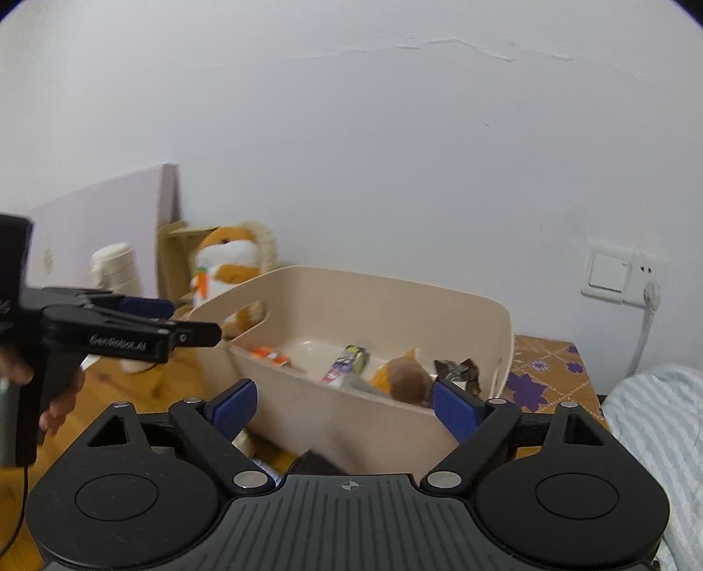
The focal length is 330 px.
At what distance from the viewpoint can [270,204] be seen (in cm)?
56.1

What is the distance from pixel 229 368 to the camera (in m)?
0.267

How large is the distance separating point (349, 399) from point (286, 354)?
263 mm

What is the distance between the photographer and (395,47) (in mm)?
382

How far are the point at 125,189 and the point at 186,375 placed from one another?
1.725 ft

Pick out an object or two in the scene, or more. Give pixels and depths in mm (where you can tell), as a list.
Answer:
- striped bed cover (659, 439)
- wall socket (615, 279): 401 mm

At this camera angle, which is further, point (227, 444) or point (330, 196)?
point (330, 196)

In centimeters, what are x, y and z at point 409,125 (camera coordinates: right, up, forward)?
(8.8, 27.5, 43.3)

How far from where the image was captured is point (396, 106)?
0.426 meters

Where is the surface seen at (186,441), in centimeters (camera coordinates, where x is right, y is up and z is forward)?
(-4.1, -3.3, 7.0)

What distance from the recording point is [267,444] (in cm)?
30.4

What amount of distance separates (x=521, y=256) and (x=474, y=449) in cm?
46.7

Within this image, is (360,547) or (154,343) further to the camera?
(154,343)

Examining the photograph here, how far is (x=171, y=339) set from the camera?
0.200m

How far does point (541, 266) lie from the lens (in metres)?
0.449

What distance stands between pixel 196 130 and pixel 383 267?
1.549ft

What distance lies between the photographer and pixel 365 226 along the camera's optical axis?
523 millimetres
